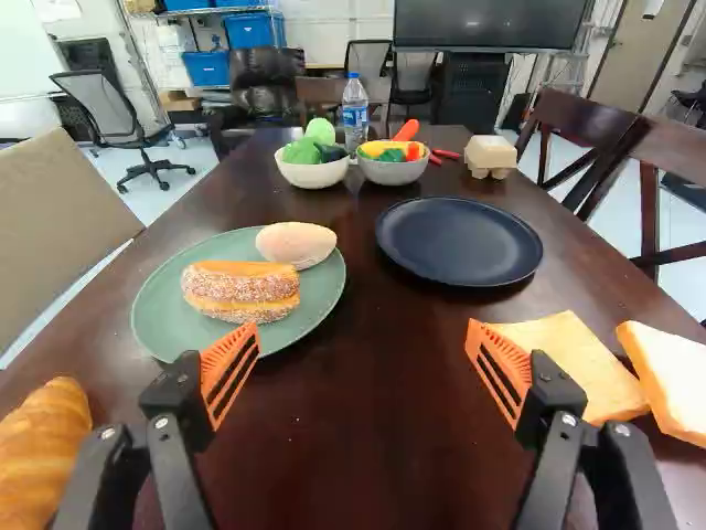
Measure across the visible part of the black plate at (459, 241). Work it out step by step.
True size: about 24.8 cm
Edges: (376, 231), (541, 252)
Size in the image = sqrt((541 - 376)^2 + (252 - 231)^2) = 166 px
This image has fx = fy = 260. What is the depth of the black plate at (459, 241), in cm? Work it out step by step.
Distance = focal length * true size / size in the image = 260 * 24.8 / 166 = 38.8 cm
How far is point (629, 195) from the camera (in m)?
2.094
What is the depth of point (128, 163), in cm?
291.4
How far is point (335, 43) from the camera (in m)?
3.078
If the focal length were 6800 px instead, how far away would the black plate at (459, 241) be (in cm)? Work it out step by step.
Distance = focal length * true size / size in the image = 6800 * 24.8 / 166 = 1015.9 cm
